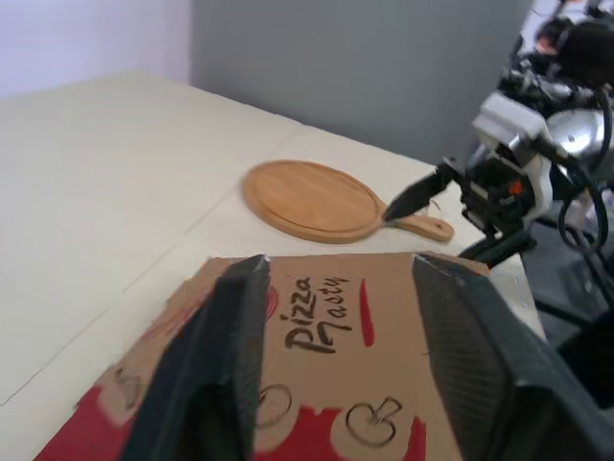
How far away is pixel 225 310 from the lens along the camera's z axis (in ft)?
0.229

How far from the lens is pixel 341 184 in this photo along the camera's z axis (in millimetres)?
568

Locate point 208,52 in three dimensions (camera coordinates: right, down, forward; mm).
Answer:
(-227, -410, 861)

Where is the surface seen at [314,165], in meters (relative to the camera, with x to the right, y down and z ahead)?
(0.010, -0.105, 0.603)

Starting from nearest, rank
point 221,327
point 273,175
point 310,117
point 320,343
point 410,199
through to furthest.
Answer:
1. point 221,327
2. point 320,343
3. point 410,199
4. point 273,175
5. point 310,117

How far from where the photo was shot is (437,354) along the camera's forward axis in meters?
0.081

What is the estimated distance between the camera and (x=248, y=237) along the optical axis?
0.433m

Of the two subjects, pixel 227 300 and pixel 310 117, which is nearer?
pixel 227 300

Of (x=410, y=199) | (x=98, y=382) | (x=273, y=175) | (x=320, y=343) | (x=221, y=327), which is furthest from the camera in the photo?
(x=273, y=175)

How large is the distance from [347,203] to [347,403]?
0.393 metres

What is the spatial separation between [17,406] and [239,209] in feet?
0.958

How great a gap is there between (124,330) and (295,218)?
23.5 centimetres

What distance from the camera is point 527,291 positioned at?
426 mm

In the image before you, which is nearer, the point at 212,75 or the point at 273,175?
the point at 273,175

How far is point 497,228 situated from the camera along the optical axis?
12.69 inches

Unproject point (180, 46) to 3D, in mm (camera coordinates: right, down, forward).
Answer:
(-290, -422, 858)

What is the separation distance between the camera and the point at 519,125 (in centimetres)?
25.4

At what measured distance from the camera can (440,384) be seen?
0.256 feet

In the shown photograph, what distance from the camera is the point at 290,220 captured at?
1.514 ft

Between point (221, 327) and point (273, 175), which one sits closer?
point (221, 327)

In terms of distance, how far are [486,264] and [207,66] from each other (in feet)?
2.600
